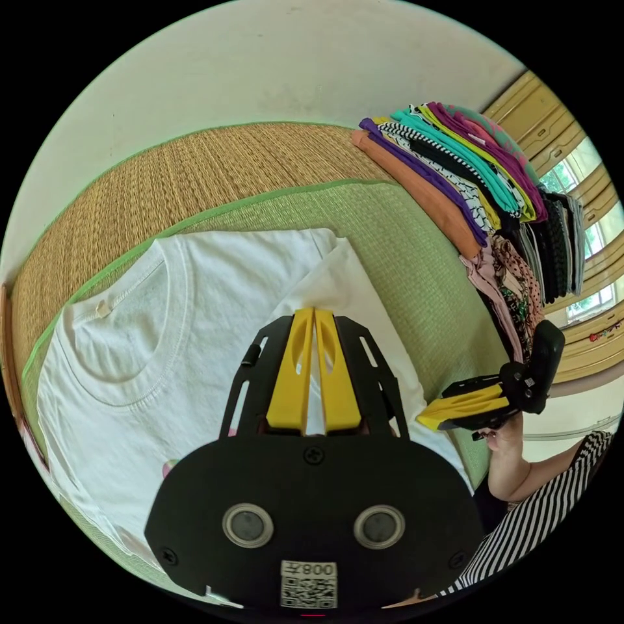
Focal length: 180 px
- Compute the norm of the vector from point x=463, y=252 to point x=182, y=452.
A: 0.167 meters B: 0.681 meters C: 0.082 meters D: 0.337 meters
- B
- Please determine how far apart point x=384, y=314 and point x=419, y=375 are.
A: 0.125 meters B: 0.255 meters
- A
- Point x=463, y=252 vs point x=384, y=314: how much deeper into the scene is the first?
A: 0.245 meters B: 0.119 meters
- B
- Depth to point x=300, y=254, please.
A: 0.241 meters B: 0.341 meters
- A
